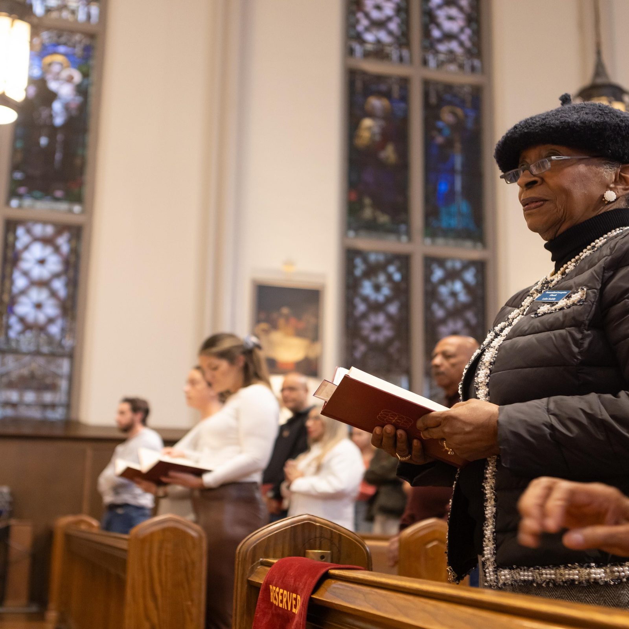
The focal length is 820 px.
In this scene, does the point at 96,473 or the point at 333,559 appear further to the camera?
the point at 96,473

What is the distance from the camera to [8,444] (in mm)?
7055

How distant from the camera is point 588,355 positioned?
5.07 feet

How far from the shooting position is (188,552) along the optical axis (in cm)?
288

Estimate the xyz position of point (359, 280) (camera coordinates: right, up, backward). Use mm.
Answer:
(497, 371, -9102)

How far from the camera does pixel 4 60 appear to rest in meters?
4.46

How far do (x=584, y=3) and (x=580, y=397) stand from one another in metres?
9.46

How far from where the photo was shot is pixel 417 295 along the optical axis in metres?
9.15

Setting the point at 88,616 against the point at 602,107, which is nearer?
the point at 602,107

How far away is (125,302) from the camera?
810 cm

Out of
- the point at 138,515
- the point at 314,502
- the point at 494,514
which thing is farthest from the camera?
the point at 138,515

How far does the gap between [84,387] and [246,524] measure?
5.13 m

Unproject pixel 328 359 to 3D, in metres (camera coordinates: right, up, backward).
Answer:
(0.14, -0.46, -8.39)

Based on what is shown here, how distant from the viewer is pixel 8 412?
7.96m

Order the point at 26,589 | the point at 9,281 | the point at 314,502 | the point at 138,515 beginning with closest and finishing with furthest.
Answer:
the point at 314,502, the point at 138,515, the point at 26,589, the point at 9,281

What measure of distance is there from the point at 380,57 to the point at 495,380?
864 centimetres

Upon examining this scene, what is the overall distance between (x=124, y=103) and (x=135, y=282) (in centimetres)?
188

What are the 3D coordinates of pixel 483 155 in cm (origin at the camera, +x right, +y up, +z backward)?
(198, 186, -965)

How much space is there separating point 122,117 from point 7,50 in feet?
13.2

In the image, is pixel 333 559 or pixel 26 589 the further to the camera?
pixel 26 589

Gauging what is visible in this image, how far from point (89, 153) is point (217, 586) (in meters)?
6.38

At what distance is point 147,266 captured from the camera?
820 cm

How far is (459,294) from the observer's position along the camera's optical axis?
9.34 metres
